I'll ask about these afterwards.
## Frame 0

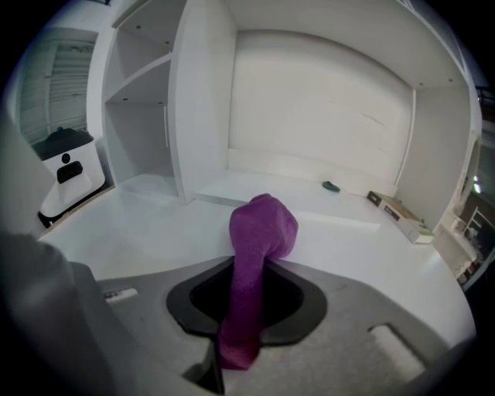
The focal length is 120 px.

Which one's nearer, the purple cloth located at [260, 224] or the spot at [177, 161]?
The purple cloth located at [260, 224].
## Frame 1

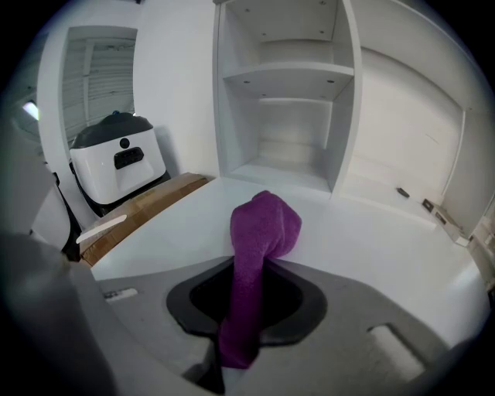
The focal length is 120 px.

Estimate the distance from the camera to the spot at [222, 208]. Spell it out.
Two hundred millimetres.
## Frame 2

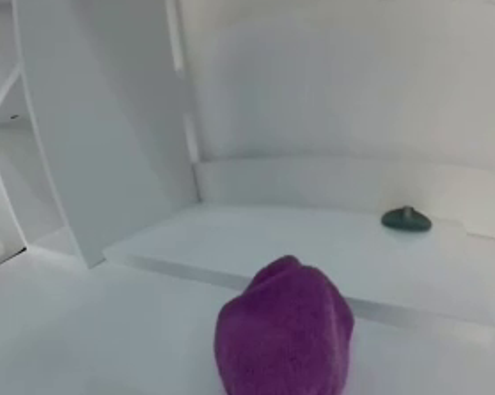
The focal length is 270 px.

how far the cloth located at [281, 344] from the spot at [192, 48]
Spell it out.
Four hundred sixty-eight millimetres.
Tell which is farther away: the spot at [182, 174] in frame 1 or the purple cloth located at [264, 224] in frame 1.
The spot at [182, 174] in frame 1.
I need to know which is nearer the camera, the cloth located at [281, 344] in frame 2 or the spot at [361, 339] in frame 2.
The cloth located at [281, 344] in frame 2.
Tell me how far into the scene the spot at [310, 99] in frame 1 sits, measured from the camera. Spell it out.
Two hundred eighty-seven millimetres.
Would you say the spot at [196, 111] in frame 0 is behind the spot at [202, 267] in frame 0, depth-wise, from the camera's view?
Yes.
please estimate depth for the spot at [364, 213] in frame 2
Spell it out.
Three hundred twenty-one millimetres.
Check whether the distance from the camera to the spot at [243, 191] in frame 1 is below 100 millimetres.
No.
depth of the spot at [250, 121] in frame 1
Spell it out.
Three hundred thirty-seven millimetres.
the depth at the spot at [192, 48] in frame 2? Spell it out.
Four hundred thirty-six millimetres.
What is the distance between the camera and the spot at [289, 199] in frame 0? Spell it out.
Two hundred twenty-seven millimetres.
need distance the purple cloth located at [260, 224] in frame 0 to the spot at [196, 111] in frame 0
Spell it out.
Two hundred eleven millimetres.
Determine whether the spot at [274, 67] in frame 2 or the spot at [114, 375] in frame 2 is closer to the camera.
The spot at [114, 375] in frame 2.
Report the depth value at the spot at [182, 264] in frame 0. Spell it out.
One hundred eight millimetres.
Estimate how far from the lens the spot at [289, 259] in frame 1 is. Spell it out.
One hundred twenty-three millimetres.
